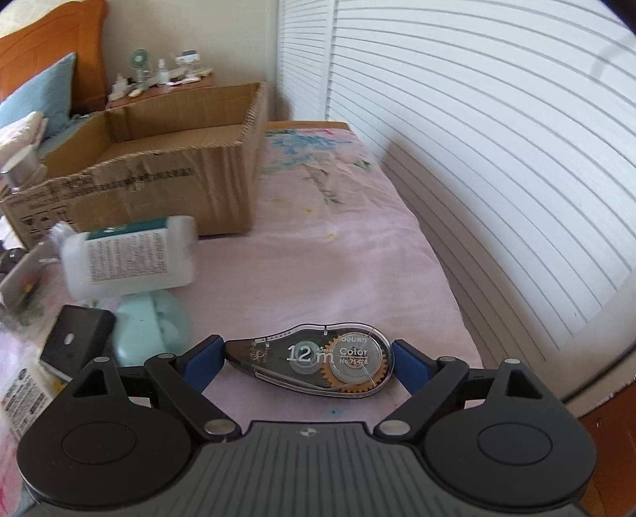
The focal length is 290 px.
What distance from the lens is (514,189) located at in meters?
0.260

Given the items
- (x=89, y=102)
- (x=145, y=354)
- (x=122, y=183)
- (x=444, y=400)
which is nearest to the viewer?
(x=444, y=400)

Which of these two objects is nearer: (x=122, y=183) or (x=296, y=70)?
(x=122, y=183)

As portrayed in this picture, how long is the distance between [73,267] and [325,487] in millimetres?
177

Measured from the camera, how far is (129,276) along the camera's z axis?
14.7 centimetres

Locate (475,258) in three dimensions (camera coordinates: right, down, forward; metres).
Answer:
(0.221, -0.018, 0.349)

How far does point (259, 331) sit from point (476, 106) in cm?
34.6

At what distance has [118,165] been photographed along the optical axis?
0.536 ft

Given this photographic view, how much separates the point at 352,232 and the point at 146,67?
4.397ft

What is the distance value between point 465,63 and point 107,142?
50.6 cm

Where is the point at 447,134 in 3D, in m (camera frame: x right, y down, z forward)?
(0.190, -0.187, 0.340)

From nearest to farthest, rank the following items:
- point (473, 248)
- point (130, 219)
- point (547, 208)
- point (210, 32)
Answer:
point (130, 219) < point (547, 208) < point (473, 248) < point (210, 32)

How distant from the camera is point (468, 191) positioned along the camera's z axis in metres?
0.335

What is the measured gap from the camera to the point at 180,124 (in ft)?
1.192

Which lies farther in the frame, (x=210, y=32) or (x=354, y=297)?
(x=210, y=32)

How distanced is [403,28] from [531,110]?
27.0 centimetres

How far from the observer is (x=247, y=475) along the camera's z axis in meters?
0.043

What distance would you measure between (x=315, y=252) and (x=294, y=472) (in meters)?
0.180

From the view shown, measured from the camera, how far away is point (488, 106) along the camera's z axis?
0.258 meters

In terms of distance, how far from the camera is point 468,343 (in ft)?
0.553

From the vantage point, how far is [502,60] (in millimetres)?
208

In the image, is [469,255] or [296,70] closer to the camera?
[469,255]

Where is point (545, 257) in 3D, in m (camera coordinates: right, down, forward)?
(0.249, -0.016, 0.237)
